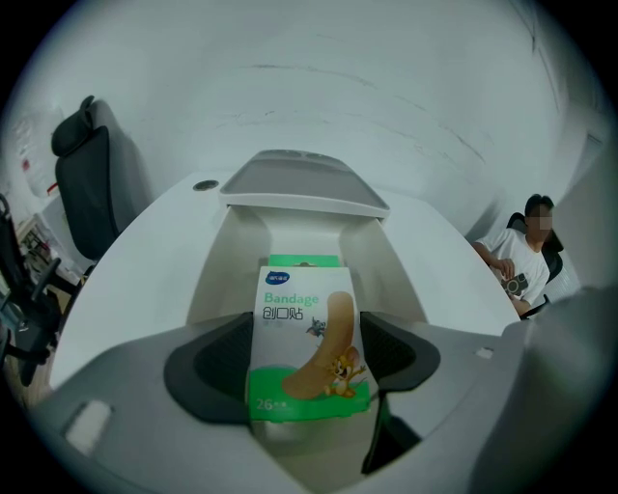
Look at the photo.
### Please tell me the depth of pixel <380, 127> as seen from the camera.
34.6 cm.

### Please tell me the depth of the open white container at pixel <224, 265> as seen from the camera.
12.5 cm.

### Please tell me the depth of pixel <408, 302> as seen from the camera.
10.6 cm.

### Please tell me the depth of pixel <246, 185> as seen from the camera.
14.7 cm.

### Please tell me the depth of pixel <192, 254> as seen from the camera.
17.6 cm.

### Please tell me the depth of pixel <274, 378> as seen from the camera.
6.6 cm.

